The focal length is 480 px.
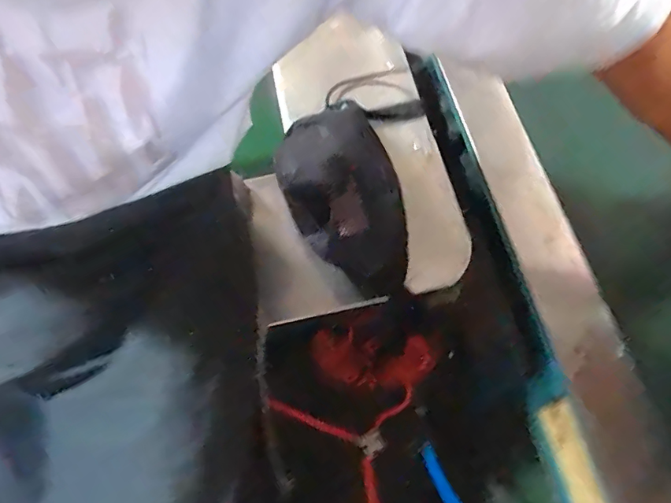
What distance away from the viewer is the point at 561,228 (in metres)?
0.601

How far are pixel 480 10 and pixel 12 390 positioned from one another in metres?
0.505

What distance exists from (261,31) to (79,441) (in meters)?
0.416

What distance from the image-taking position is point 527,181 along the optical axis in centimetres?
63.1

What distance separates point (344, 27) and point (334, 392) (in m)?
0.606

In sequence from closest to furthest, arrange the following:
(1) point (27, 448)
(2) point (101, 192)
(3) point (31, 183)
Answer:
(3) point (31, 183)
(2) point (101, 192)
(1) point (27, 448)

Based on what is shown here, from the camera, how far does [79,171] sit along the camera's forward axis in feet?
1.052

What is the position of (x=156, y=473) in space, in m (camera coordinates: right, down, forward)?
(-0.172, 0.214, 0.467)

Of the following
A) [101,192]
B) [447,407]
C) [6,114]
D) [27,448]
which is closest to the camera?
[6,114]

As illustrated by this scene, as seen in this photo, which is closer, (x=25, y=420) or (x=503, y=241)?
(x=25, y=420)

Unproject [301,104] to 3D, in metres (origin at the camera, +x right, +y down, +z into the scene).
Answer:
(-0.052, -0.232, 0.756)

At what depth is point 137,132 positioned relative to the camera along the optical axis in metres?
0.301

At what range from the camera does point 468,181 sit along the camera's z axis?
0.660 m

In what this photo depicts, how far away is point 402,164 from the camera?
2.230 feet

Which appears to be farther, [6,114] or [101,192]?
[101,192]

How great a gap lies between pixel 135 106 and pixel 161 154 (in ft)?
0.167

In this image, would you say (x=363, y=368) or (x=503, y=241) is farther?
(x=363, y=368)

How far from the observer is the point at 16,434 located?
45.5cm

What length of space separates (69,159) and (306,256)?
37.3 centimetres

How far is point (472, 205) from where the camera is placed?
64.4 cm

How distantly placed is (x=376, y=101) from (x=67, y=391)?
54.8 cm

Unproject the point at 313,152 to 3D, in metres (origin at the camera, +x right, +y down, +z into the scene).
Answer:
(-0.028, -0.128, 0.618)

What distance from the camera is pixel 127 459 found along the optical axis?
18.41 inches
